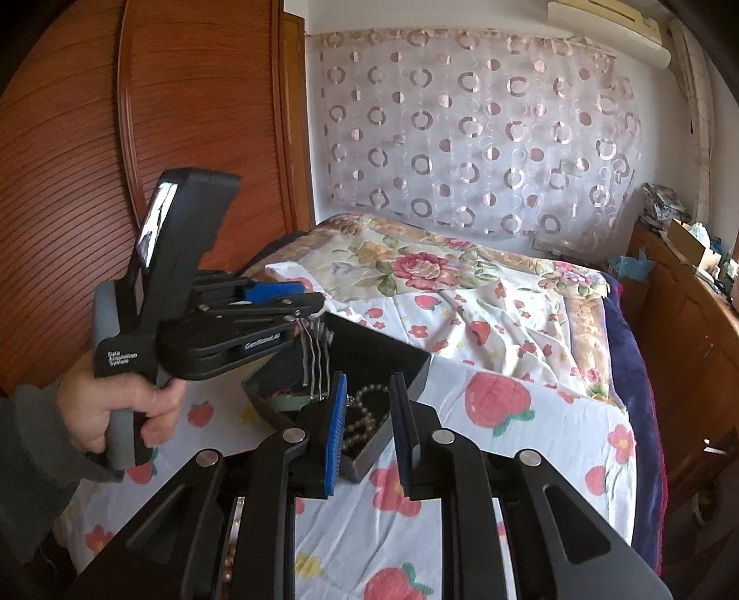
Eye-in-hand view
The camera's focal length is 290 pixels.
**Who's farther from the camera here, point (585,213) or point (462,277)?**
point (585,213)

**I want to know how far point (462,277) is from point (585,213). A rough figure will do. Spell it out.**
one hundred twenty-six centimetres

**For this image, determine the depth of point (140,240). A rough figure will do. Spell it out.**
twelve centimetres

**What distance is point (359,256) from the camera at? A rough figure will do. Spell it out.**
one hundred eleven centimetres

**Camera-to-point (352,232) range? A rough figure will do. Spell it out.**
one hundred twenty-three centimetres

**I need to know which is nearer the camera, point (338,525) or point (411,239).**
point (338,525)

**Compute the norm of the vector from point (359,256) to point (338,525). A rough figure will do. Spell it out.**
one hundred one centimetres

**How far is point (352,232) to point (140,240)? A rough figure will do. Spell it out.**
one hundred sixteen centimetres

